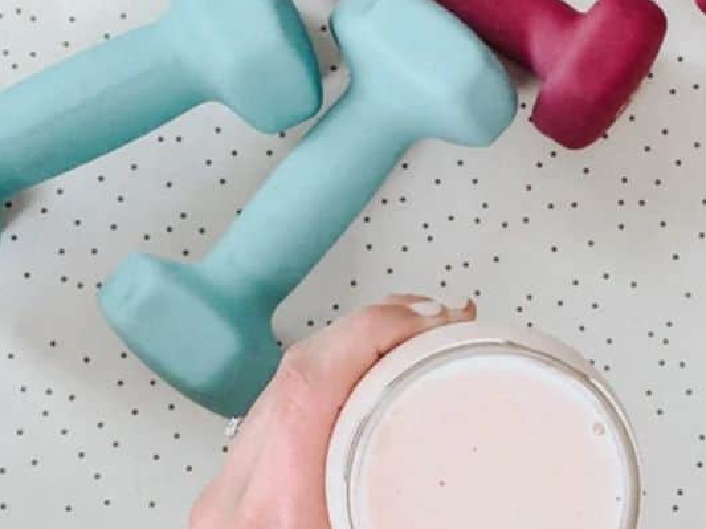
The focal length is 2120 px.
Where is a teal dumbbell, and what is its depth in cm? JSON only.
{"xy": [310, 195], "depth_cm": 81.1}
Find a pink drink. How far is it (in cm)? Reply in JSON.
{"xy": [481, 483], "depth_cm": 55.1}
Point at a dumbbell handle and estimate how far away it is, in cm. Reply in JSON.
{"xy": [74, 110], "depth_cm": 81.0}
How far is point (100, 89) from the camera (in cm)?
80.9
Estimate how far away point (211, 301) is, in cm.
79.7
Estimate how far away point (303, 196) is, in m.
0.810
